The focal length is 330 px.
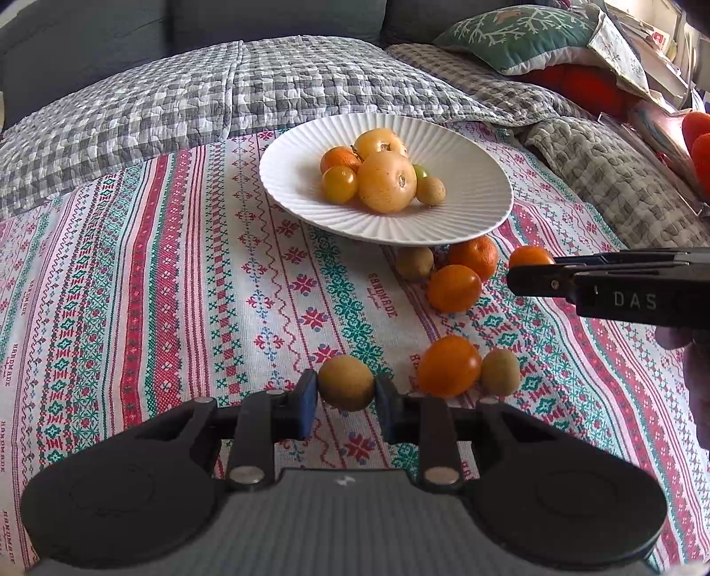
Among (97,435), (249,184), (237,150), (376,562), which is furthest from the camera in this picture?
(237,150)

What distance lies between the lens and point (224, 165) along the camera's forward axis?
0.306 meters

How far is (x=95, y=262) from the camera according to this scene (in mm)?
228

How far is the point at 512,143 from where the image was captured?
15.61 inches

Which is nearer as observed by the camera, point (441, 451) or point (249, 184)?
point (441, 451)

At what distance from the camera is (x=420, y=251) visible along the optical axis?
223 mm

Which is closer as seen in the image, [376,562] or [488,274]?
[376,562]

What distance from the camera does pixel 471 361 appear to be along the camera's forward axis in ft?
0.549

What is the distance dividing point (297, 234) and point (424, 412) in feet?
0.635

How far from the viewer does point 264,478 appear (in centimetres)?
6.0

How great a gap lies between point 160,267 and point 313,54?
0.533 meters

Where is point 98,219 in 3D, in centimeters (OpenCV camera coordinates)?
(-24.9, -8.5, 25.8)

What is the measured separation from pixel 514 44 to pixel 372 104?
0.338 metres

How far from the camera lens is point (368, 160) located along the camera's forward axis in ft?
0.791

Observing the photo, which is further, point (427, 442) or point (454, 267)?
point (454, 267)

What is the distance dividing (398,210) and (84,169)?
381 mm

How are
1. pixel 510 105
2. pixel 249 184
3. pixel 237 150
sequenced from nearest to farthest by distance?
pixel 249 184 → pixel 237 150 → pixel 510 105

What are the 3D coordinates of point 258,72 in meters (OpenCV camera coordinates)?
(-0.119, -0.317, 0.362)

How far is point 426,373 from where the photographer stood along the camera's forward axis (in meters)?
0.173

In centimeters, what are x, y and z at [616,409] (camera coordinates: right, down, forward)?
(19.2, 7.5, 16.5)

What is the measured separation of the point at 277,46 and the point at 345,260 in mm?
647

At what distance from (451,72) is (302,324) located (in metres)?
0.607

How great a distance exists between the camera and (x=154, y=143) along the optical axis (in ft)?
1.020
